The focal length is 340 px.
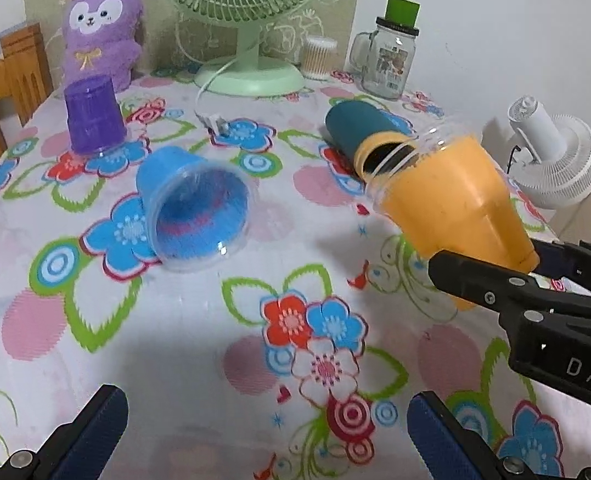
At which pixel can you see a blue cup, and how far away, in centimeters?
[196,210], 25.5 centimeters

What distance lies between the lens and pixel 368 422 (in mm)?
169

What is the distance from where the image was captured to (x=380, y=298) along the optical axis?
0.764ft

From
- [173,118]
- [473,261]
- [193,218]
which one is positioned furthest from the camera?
[173,118]

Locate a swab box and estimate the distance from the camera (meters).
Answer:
(319, 57), 0.520 meters

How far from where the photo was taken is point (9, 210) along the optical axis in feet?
0.80

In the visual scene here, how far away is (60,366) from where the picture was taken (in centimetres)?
15.8

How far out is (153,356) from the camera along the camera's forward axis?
177 millimetres

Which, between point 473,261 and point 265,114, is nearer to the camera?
point 473,261

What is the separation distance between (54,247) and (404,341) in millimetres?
274

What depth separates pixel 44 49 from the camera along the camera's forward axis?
0.41m

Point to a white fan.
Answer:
[552, 156]

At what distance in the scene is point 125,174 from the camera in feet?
0.96

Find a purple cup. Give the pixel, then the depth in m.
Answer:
(94, 114), 0.283 m

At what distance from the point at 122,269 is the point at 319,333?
14.4 cm

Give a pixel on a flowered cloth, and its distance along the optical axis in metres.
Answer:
(163, 402), 0.158 metres

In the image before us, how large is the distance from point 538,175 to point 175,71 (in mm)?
818

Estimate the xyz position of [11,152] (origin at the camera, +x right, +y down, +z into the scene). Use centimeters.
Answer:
(-35.9, -13.3, 31.3)

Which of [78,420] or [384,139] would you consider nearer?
[78,420]

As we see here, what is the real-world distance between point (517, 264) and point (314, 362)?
0.13 metres

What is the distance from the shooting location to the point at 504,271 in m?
0.12

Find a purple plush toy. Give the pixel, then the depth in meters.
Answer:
(102, 29), 0.372 meters

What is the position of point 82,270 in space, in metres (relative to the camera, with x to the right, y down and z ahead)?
(-0.155, 0.017, 0.211)
